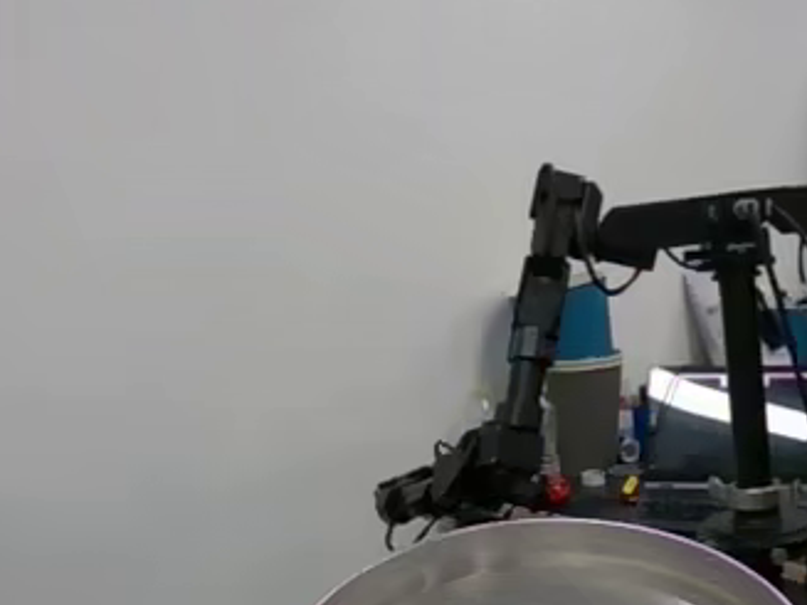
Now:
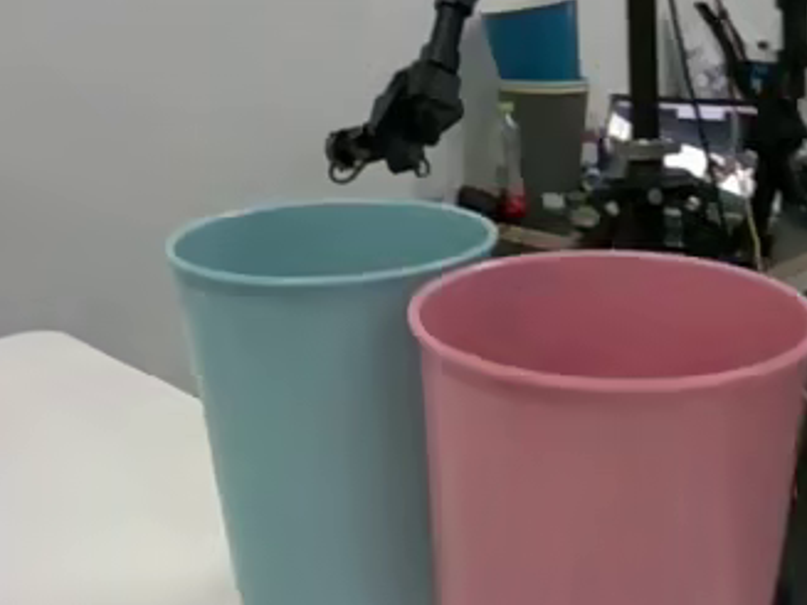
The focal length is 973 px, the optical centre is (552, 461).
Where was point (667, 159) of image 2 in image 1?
[783, 506]
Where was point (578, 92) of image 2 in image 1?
[614, 365]
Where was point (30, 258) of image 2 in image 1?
[33, 600]
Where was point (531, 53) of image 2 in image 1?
[563, 331]
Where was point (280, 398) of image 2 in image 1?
out of view
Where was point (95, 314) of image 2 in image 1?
out of view
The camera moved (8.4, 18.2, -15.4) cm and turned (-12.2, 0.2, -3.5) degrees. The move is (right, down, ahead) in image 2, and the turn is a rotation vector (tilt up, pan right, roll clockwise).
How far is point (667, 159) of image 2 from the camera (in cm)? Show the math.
Match in image 1: (783, 506)
Lens distortion: small
Without the rotation = (783, 506) rotated by (12.2, -0.2, 3.5) degrees = (785, 312)
Shift in y = 312 - 159 = 153 px
Pixels from centre = 312 - 461 = -149 px
Depth = (focal length · move down - pixels from centre · move ahead) / shift = (973 · 18.2 - (-149) · (-15.4)) / 153 = (17708.6 - 2294.6) / 153 = 15414 / 153 = 100.7 cm
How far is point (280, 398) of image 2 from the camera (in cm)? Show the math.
Match in image 1: out of view, so can't triangulate
Estimated depth ≈ 45.0 cm
